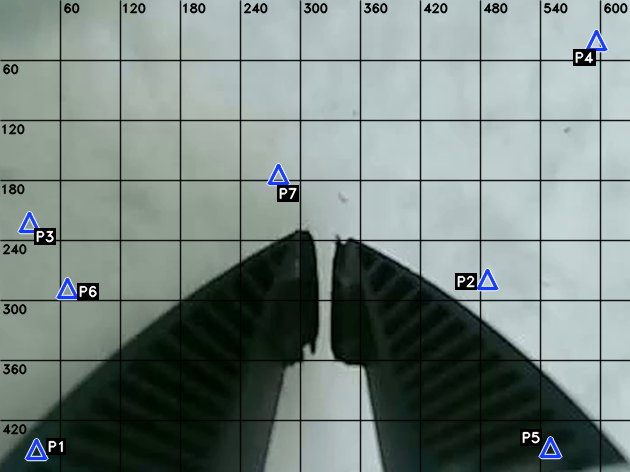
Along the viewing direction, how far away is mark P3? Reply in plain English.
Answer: About 13.2 cm.
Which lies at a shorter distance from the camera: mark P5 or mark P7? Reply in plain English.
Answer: That's mark P5.
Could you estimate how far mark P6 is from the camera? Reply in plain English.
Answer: I'd estimate 13.1 cm.
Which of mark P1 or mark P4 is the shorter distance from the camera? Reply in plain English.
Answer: Mark P1 sits closer.
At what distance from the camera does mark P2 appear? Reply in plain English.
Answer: Its depth is about 12.9 cm.
